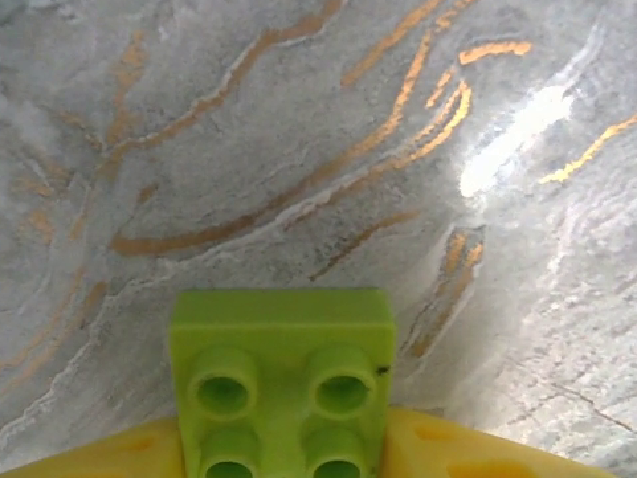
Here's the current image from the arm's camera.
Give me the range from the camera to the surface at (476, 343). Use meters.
0.085 m
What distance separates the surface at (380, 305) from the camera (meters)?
0.074 m
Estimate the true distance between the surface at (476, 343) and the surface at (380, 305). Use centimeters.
2.1 cm
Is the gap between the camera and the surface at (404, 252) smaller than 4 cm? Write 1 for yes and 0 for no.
0
